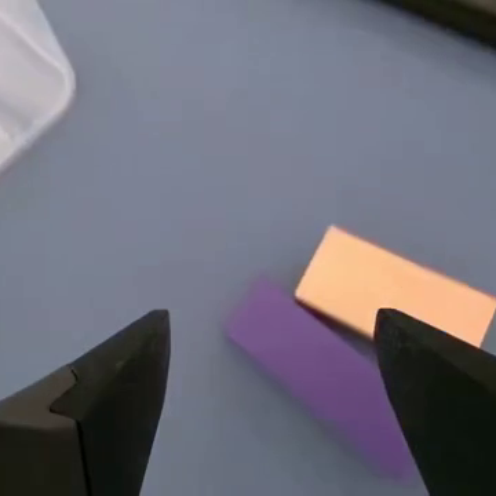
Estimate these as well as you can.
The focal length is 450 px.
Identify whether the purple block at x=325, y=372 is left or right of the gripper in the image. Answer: right
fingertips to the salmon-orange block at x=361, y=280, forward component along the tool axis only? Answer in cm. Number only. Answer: 4.8
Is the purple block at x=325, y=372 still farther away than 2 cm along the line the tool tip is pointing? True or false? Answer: True.
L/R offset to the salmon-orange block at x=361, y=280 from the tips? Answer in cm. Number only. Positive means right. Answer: +3.7
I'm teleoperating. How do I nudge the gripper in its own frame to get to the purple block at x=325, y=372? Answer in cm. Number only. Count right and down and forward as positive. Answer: [+2.4, +3.8, +3.4]
